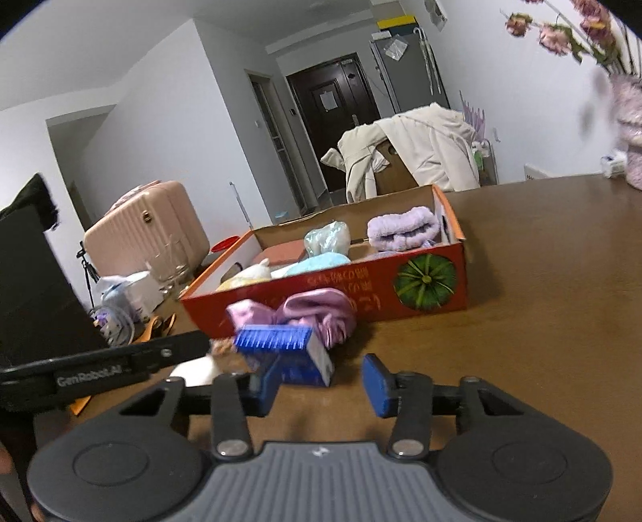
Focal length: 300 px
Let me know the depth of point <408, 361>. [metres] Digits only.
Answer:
0.236
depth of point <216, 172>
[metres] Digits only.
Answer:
2.680
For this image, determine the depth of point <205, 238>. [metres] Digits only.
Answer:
0.714
